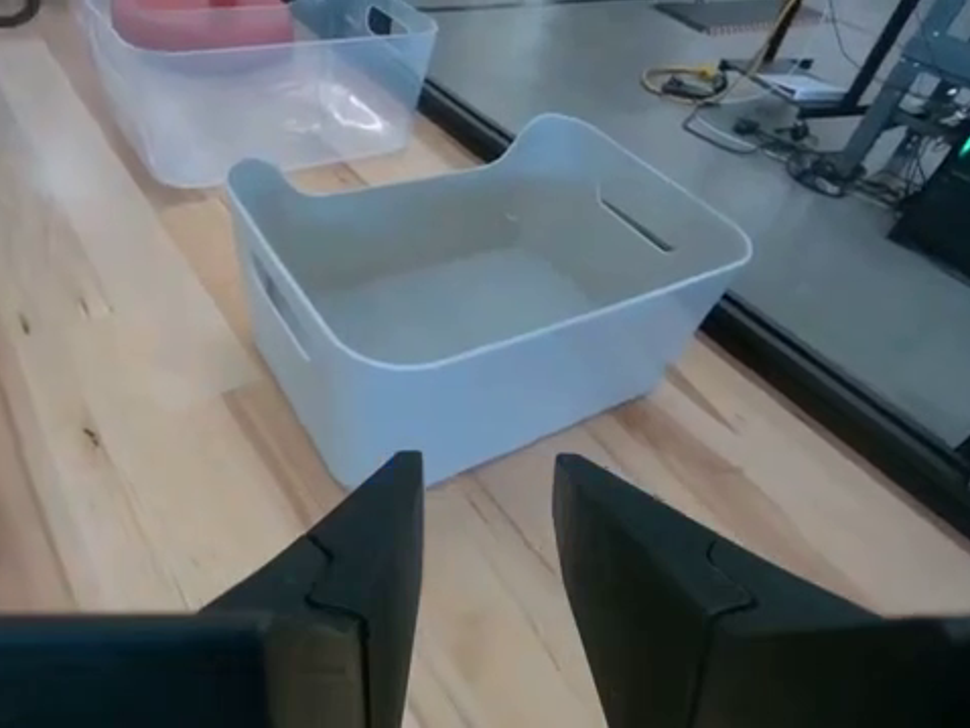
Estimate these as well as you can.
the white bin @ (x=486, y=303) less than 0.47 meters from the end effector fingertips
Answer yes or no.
yes
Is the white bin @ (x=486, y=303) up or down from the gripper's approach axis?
down
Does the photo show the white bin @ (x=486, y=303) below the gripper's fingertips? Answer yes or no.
no
